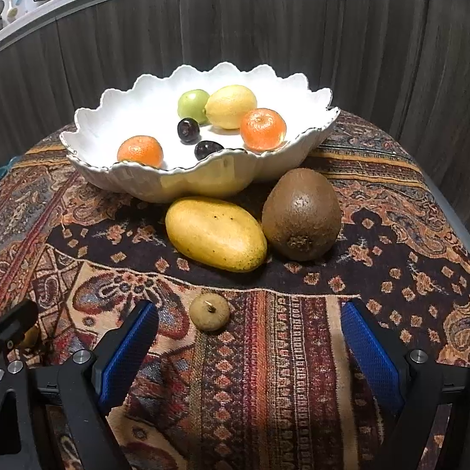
> In the photo, is the brown kiwi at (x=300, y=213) further right or further left than the white scalloped bowl at (x=142, y=110)?
right
> If the gripper picked up the mango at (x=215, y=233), would it bring it closer to the camera or farther from the camera to place it at the white scalloped bowl at (x=142, y=110)?
farther
> To reach the white scalloped bowl at (x=142, y=110), which is stationary, would the brown kiwi move closer to the camera or farther from the camera?
farther
> To get to the white scalloped bowl at (x=142, y=110), what vertical direction in the photo does the brown kiwi need to move in?
up
> The mango is the goal: which vertical direction on screen gets the white scalloped bowl at (x=142, y=110) there?
down
